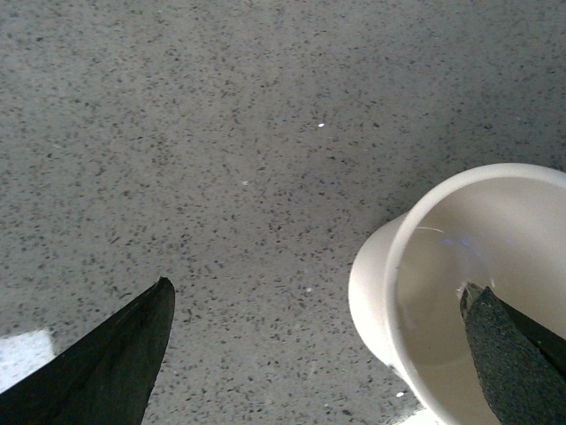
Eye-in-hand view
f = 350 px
How far away does the white mug @ 490,226 sit from the point where this was shot?
=> 16.9 centimeters
How far apart sideways are the gripper tips and the white mug @ 490,226, and in what direction?
=> right by 9.2 centimeters
